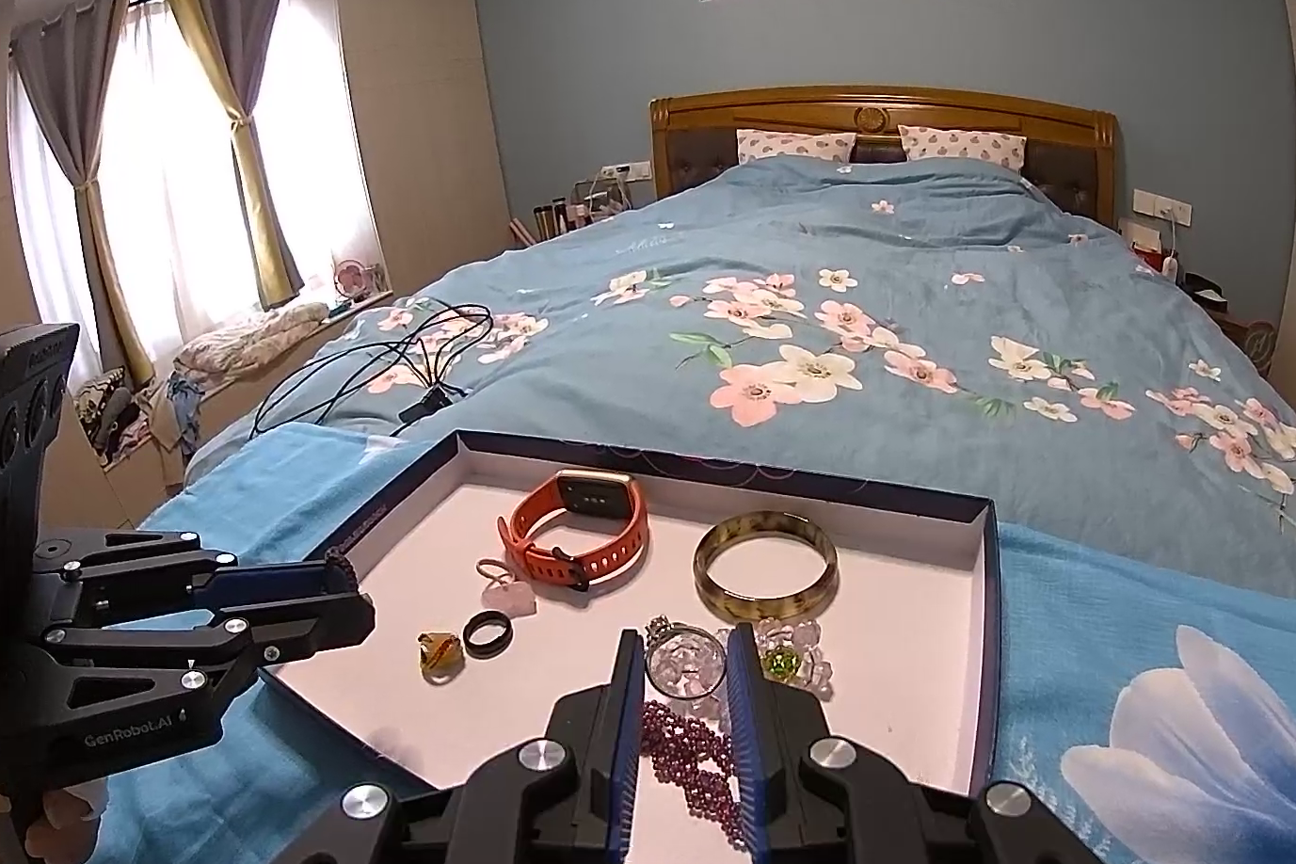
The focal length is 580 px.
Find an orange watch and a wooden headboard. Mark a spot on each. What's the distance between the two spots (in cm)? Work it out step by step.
Orange watch: pixel (586, 492), depth ≈ 28.4 cm
Wooden headboard: pixel (1067, 161), depth ≈ 135.5 cm
Gap in the image plane ≈ 175.9 cm
Depth gap = 135.5 − 28.4 = 107.1 cm
Total distance = √(gap in the image plane² + depth gap²) = √(175.9² + 107.1²) = 205.9 cm
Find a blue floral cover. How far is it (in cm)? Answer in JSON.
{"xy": [807, 280], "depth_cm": 78.2}
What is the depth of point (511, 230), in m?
2.68
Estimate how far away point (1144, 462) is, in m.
0.41
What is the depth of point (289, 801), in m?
0.17
